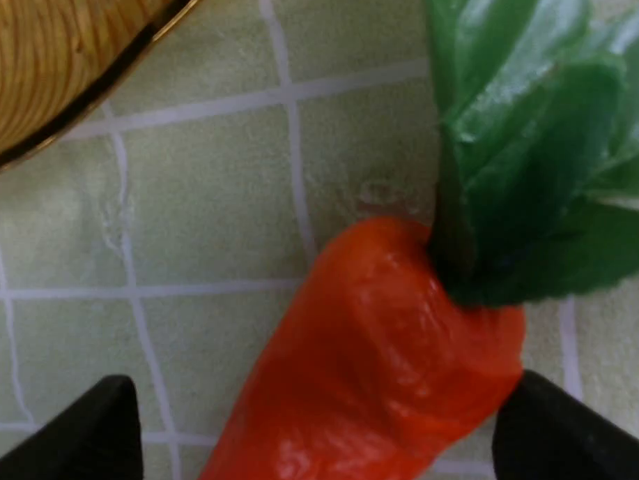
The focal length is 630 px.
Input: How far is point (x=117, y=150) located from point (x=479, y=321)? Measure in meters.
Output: Approximately 0.102 m.
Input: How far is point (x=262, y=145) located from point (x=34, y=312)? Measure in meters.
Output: Approximately 0.089 m.
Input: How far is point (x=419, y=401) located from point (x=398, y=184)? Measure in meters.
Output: Approximately 0.050 m.
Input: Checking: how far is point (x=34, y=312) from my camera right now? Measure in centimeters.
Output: Approximately 18.0 cm.
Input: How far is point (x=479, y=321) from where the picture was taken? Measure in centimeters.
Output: Approximately 10.3 cm.
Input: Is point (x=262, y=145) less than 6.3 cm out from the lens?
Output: No.
